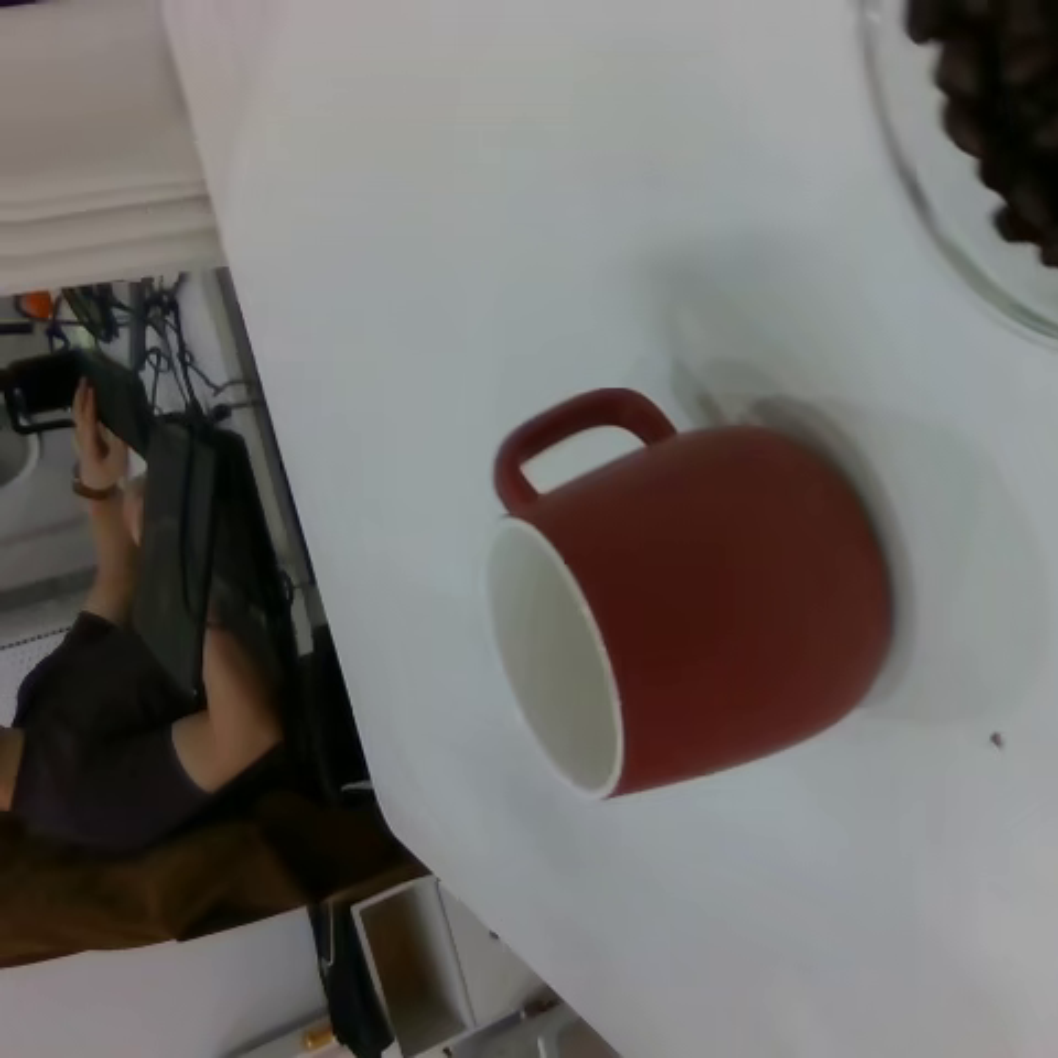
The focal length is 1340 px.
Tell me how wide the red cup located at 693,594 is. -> roughly 11.0 cm
